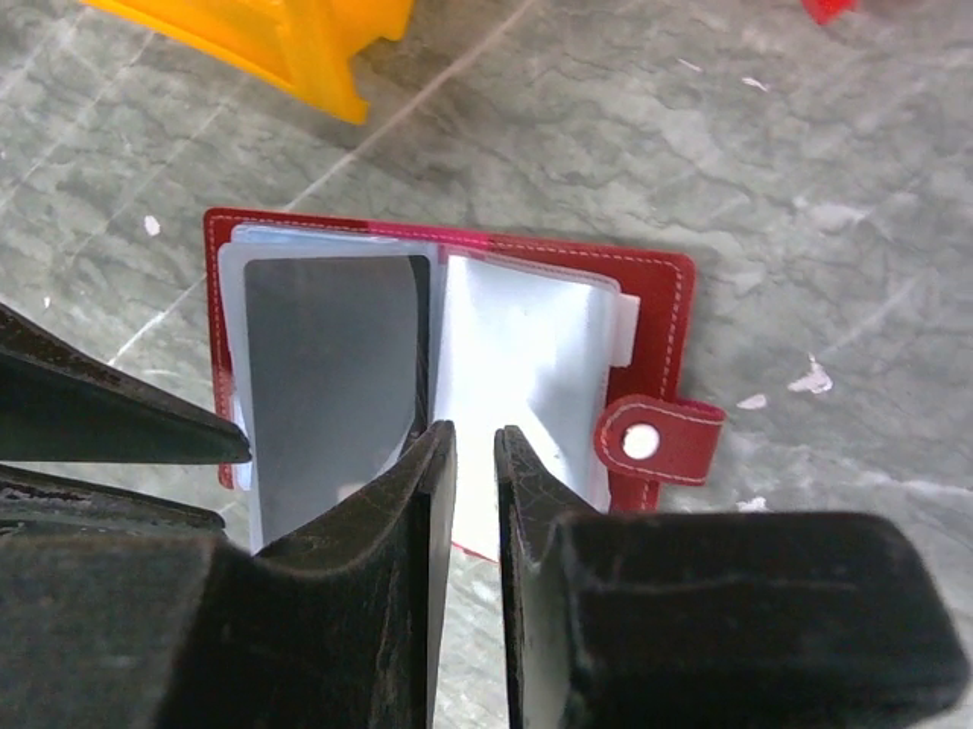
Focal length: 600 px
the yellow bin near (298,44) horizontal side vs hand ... left
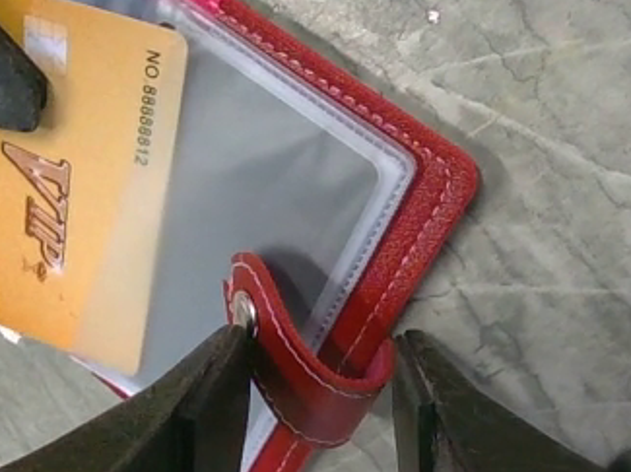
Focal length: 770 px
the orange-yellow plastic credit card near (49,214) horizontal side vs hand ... left
